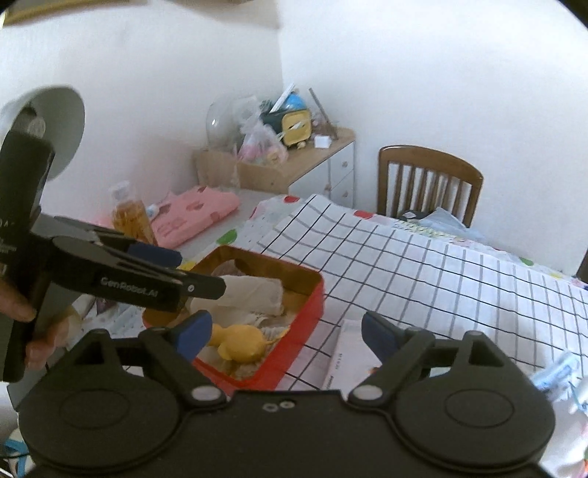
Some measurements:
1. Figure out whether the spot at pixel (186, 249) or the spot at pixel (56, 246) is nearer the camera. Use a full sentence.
The nearer to the camera, of the spot at pixel (56, 246) and the spot at pixel (186, 249), is the spot at pixel (56, 246).
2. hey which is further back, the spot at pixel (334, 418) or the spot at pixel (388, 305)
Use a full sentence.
Checking the spot at pixel (334, 418) against the spot at pixel (388, 305), the farther from the camera turns out to be the spot at pixel (388, 305).
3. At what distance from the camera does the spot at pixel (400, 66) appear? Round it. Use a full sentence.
Seen from the camera, the spot at pixel (400, 66) lies at a depth of 85 centimetres.
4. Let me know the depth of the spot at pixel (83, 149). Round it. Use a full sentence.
The spot at pixel (83, 149) is at a depth of 51 centimetres.
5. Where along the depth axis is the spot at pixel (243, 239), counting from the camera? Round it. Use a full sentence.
The camera's distance to the spot at pixel (243, 239) comes out to 56 centimetres.
